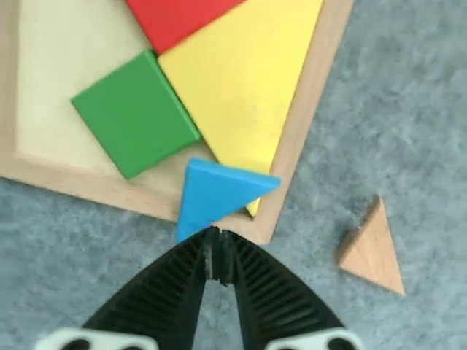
### Which way should the camera pan to push the flat green square at (x=134, y=113) out of the frame as quickly as possible: left or right?
A. right B. left
A

### If the photo is revealed on screen with a downward wipe, which of the flat red triangle at (x=179, y=19) or the small light blue triangle at (x=214, y=193) shows up first?
A. the small light blue triangle B. the flat red triangle
B

### Would the left-right distance between the larger flat yellow triangle at (x=241, y=73) and the small plain wooden triangle at (x=372, y=251) start shrinking if the larger flat yellow triangle at (x=241, y=73) rolled toward the right of the picture?
A. no B. yes
B

### Which side edge of the image does the flat green square at (x=134, y=113) fail to be nearer to than the small light blue triangle at (x=214, y=193), left or right?
A. left B. right
B

### Someone faces the lens and wants the flat red triangle at (x=179, y=19). Starting from the small plain wooden triangle at (x=372, y=251), which way should they reach, their left or right?
A. right B. left
A

